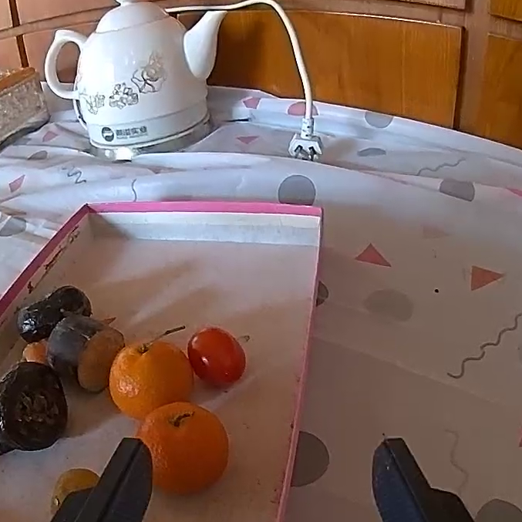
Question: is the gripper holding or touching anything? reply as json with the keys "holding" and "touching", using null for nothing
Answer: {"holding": null, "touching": null}

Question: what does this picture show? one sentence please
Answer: a robot gripper's view of a shallow pink-edged box with fruit and veg in it, on a patterned tablecloth with a white kettle behind.

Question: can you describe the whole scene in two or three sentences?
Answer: a shallow white box with pink edges sits on a pale tablecloth printed with grey dots, pink triangles and squiggles, and it holds two orange citrus fruits, a red tomato and some dark, wrinkled or discoloured produce. behind it is a white kettle with a floral pattern, a white cord and plug, and wooden panels at the back. two dark gripper fingers show at the bottom of the view.

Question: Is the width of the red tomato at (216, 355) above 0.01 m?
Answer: Yes

